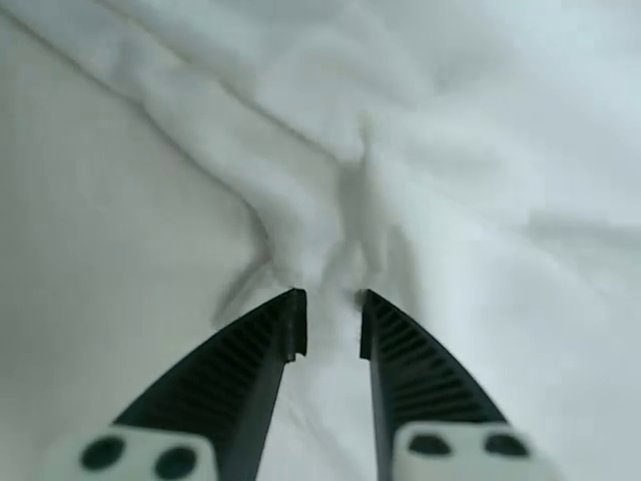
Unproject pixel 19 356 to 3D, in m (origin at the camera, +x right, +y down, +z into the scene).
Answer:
(-0.101, 0.037, 0.146)

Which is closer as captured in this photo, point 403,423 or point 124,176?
point 403,423

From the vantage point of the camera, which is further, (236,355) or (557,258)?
(557,258)

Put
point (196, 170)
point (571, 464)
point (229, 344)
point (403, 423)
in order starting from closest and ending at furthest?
point (403, 423) → point (229, 344) → point (196, 170) → point (571, 464)

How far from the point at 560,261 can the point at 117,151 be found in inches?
5.20

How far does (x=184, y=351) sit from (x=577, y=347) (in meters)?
0.126

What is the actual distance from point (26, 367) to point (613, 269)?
18.8cm

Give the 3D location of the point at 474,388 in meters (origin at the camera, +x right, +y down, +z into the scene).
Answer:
(0.029, 0.030, 0.091)

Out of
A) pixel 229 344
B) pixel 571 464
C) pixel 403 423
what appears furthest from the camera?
pixel 571 464

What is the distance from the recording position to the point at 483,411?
0.277ft

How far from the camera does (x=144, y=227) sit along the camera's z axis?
132 mm

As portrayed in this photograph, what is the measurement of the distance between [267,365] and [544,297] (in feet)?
0.290

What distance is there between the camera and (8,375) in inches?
5.83

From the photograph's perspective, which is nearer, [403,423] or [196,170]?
[403,423]

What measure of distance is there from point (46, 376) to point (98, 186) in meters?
0.069

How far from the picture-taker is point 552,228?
13.3 cm

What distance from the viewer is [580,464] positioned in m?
0.162

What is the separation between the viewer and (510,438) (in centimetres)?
7.7

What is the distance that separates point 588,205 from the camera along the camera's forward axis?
13.1 centimetres

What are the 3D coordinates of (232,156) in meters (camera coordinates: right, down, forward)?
(-0.027, -0.023, 0.125)

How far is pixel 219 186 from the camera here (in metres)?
0.129

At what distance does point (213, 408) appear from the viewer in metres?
0.086

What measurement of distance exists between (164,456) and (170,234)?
74mm
